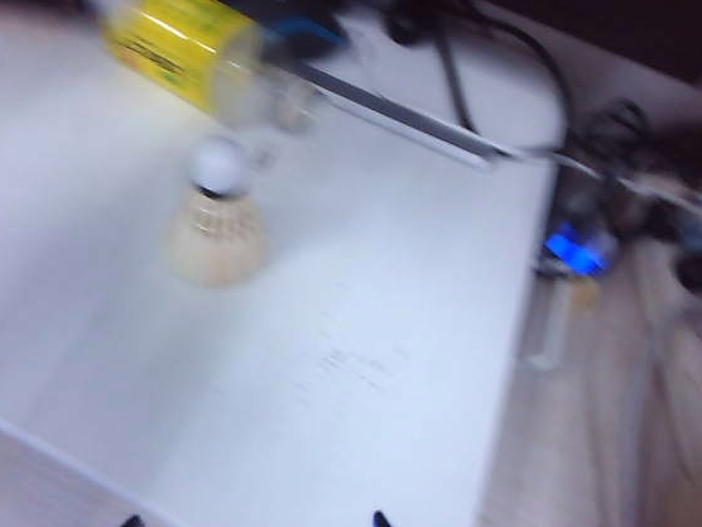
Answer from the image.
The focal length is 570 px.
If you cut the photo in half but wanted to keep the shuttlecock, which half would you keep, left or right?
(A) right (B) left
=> (B)
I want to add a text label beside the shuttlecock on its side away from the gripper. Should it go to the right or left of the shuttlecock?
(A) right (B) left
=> (B)
